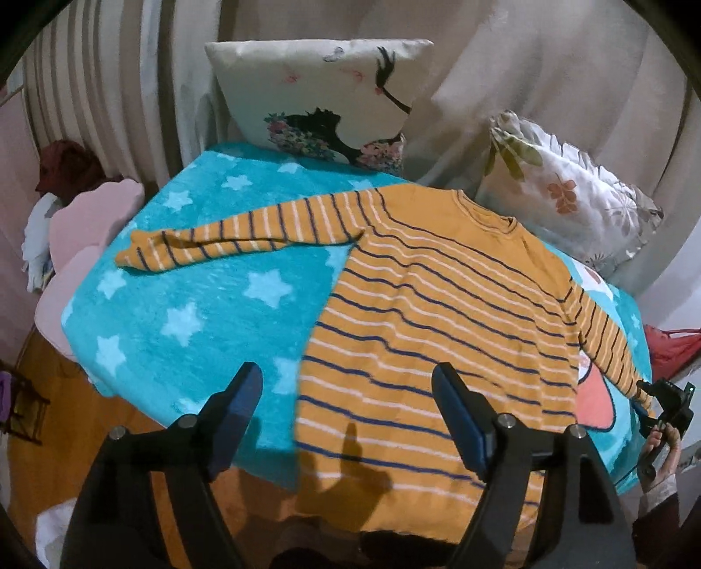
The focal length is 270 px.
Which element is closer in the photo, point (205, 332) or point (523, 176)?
point (205, 332)

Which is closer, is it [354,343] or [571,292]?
[354,343]

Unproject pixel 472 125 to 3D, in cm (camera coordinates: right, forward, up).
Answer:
(23.3, 39.2, 31.1)

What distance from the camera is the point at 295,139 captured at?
0.428 m

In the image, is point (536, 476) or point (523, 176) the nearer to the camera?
point (536, 476)

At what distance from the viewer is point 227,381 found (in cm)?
24.2

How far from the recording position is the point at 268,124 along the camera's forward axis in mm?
408

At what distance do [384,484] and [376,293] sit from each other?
211 millimetres

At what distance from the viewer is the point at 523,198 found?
0.421 meters

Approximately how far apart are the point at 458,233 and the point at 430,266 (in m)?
0.112

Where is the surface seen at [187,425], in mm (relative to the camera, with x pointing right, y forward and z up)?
(-51, 67, -42)

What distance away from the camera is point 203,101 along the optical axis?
388 millimetres

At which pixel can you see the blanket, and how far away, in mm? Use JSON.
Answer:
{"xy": [197, 307], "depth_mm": 282}

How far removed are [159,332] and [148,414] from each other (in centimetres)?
9.7

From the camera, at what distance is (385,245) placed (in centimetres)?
36.3

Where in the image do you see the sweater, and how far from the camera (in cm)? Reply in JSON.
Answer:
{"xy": [438, 333], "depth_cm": 30.0}

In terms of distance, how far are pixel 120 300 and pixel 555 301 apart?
0.669 metres

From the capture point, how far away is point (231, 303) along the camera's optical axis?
292 mm

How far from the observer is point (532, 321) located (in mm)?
327
